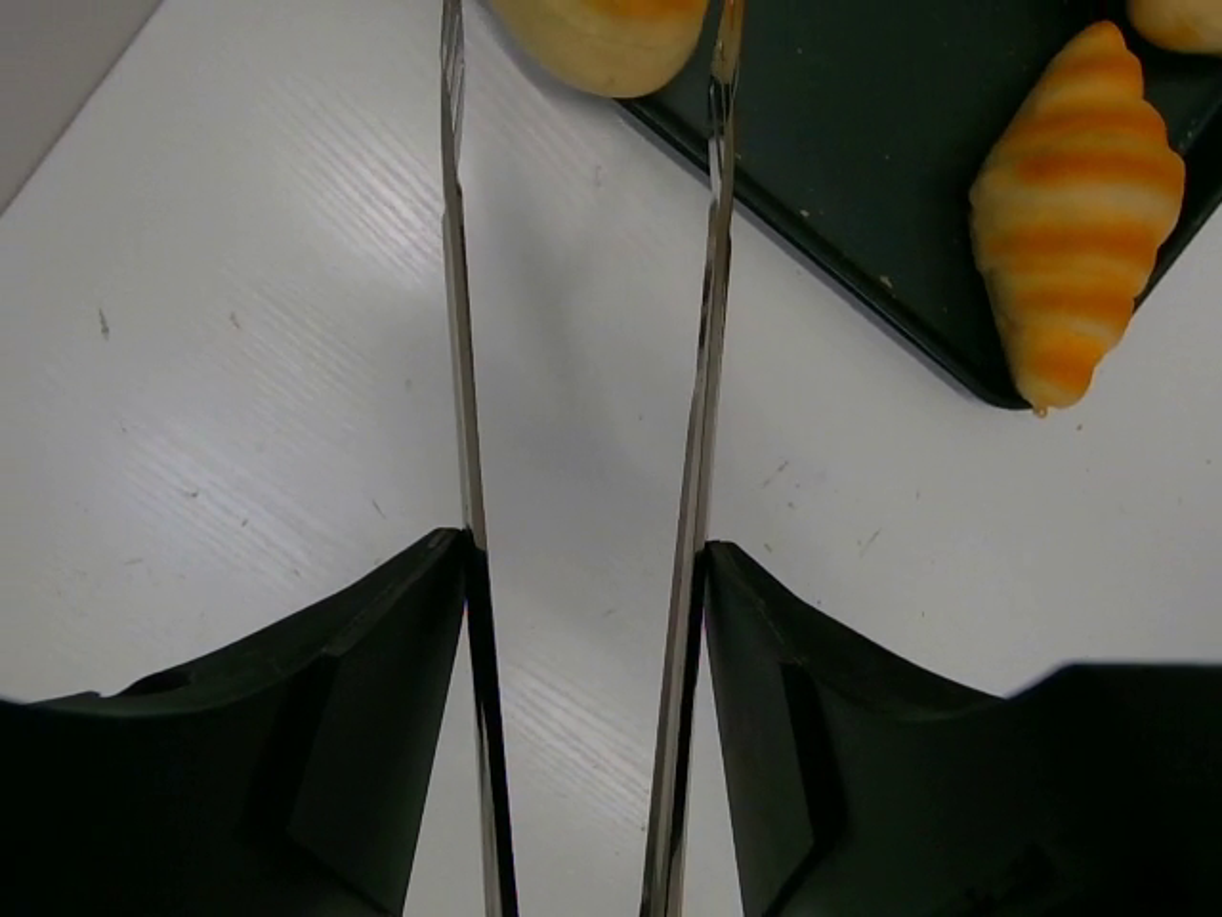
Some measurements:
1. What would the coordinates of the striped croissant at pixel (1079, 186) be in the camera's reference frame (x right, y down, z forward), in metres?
(0.181, -0.108, 0.286)
